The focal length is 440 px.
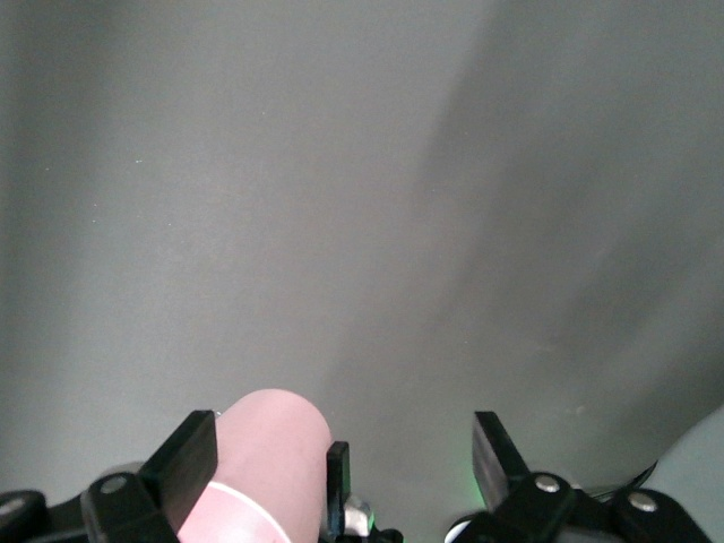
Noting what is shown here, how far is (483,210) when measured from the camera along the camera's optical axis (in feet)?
1.79

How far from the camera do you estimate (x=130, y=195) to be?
20.76 inches

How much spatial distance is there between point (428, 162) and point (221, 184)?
24.9 centimetres

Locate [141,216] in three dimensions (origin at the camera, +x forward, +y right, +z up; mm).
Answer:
(539, -276, 70)

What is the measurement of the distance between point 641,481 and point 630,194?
0.54m

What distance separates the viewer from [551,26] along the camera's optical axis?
45.8cm

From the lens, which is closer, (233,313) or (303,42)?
(303,42)

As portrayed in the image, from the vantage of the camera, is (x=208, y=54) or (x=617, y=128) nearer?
(x=208, y=54)

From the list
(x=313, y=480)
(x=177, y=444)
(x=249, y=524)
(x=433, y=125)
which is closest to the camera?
(x=177, y=444)

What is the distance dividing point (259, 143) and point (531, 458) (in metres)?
0.66

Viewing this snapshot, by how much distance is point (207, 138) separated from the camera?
501 mm

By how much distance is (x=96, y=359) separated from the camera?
2.076ft

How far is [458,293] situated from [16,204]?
56.7 cm

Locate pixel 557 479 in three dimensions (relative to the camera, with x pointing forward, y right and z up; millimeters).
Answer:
(106, 47, -50)

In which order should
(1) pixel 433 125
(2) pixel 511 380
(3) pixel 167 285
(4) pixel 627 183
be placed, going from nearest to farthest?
(1) pixel 433 125 < (4) pixel 627 183 < (3) pixel 167 285 < (2) pixel 511 380

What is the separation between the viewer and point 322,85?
18.87 inches

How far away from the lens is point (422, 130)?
50.3cm

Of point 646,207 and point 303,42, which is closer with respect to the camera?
point 303,42

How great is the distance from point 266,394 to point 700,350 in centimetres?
68.7

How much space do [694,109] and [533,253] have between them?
23.8 cm

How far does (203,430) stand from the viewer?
14.3cm

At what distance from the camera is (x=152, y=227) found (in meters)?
0.55

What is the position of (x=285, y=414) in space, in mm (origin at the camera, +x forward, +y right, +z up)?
(213, -39, -69)
